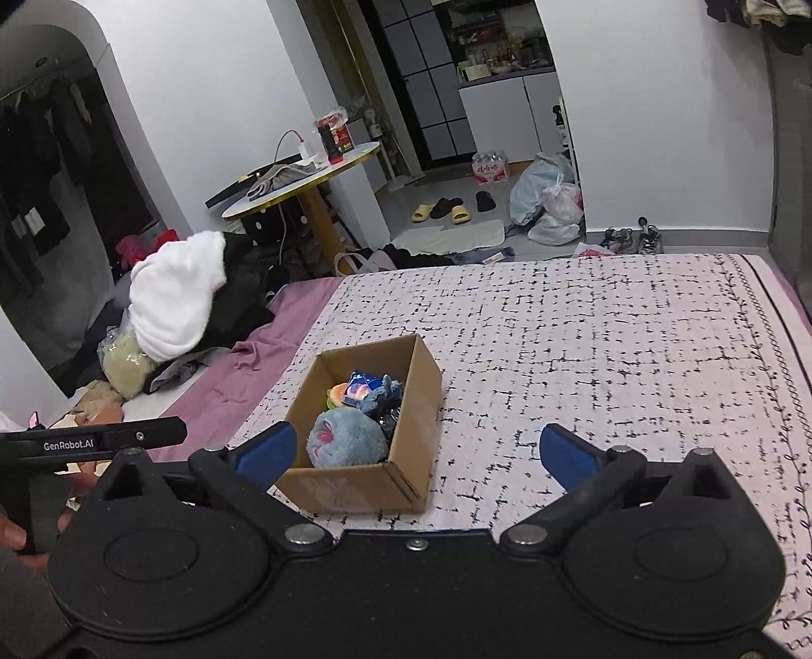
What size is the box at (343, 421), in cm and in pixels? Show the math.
True size: about 18.3 cm
Edges: (286, 415), (439, 431)
Apparent size = sqrt((439 - 286)^2 + (431 - 415)^2) = 154 px
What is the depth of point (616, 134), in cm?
117.8
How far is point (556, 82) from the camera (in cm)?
200.2
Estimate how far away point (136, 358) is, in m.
0.792
